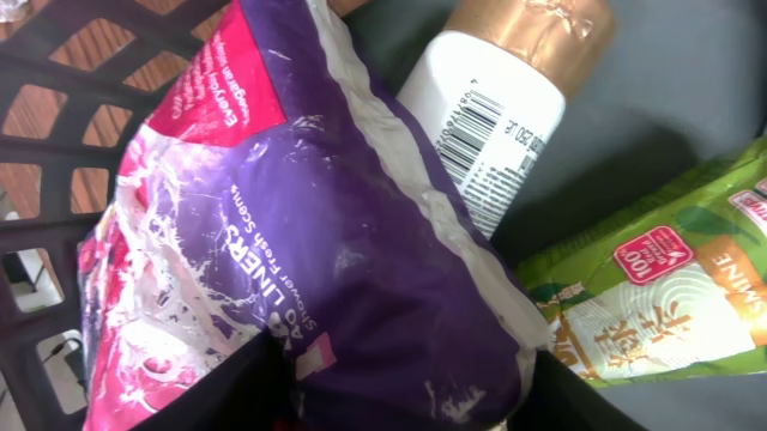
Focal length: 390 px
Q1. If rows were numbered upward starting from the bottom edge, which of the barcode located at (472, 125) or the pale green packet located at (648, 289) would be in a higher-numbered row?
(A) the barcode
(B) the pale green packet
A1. (A)

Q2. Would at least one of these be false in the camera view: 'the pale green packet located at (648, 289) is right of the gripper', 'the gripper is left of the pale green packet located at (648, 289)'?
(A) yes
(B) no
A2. (B)

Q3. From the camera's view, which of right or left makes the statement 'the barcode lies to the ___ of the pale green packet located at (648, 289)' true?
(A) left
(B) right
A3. (A)

